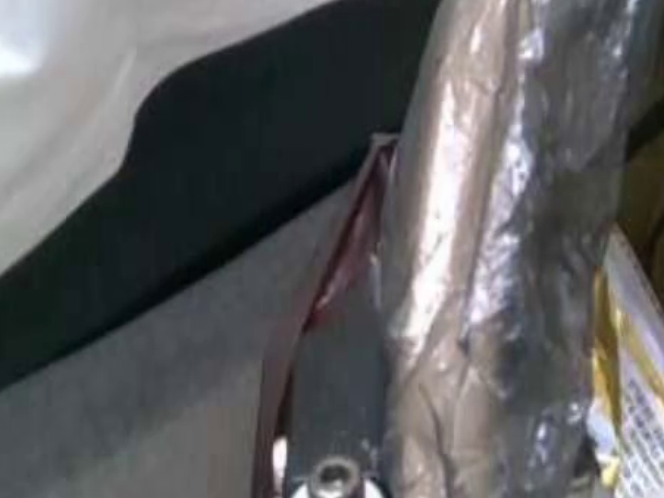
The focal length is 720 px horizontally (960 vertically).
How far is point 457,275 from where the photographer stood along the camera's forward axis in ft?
0.339

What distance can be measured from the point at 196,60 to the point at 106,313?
0.326 feet

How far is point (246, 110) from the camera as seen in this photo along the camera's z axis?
11.94 inches

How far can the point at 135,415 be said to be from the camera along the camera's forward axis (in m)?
0.313

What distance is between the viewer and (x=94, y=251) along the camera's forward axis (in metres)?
0.289

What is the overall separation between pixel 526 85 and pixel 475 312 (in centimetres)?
2.6

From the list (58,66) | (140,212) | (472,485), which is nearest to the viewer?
(472,485)

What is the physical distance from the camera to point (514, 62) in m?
0.105

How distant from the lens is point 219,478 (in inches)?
12.72

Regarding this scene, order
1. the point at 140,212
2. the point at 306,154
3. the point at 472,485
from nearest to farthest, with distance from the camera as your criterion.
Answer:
the point at 472,485, the point at 140,212, the point at 306,154

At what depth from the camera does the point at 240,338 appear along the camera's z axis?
13.48 inches

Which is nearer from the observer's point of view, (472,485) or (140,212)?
(472,485)

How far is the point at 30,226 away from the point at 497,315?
0.489ft

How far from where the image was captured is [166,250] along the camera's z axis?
1.047ft

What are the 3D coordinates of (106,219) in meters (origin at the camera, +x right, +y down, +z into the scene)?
(-0.089, -0.009, 0.283)

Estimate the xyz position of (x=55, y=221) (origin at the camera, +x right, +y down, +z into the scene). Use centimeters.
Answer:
(-8.3, -0.6, 21.6)

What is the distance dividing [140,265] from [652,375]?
0.696ft

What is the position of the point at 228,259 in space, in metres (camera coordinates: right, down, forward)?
(-0.051, 0.004, 0.354)

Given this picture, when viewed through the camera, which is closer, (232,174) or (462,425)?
(462,425)

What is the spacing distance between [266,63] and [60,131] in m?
0.127

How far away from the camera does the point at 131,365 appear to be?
320mm

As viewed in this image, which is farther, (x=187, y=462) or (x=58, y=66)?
(x=187, y=462)

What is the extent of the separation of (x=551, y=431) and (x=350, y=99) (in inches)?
10.13
